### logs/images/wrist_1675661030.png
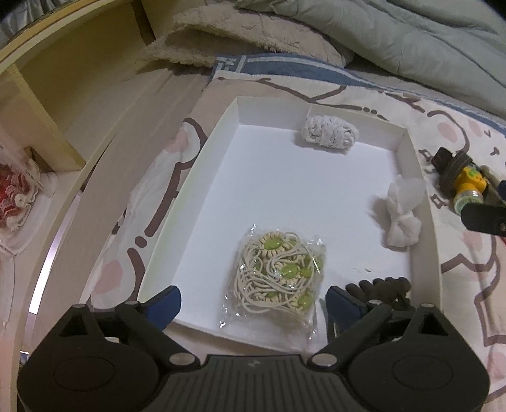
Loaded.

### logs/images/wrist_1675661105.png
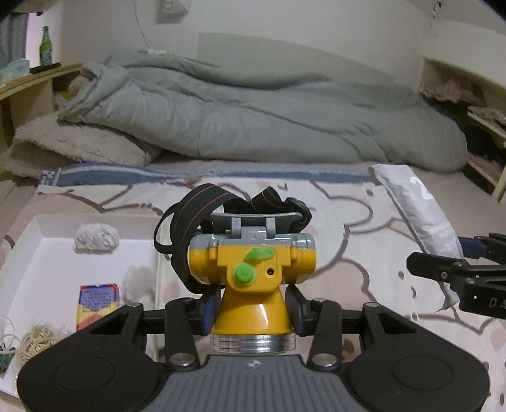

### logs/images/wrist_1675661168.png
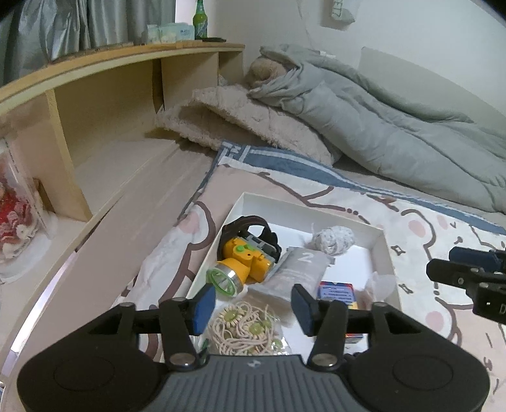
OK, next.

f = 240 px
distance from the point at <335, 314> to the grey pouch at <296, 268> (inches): 9.3
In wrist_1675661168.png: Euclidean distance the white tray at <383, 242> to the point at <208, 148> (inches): 19.7
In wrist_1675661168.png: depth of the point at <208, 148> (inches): 25.8
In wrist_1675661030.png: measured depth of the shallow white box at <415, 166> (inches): 10.4
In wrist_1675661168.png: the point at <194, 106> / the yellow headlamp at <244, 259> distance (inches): 19.8
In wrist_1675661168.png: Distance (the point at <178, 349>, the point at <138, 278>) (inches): 10.4
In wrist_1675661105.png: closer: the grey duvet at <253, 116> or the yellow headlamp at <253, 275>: yellow headlamp
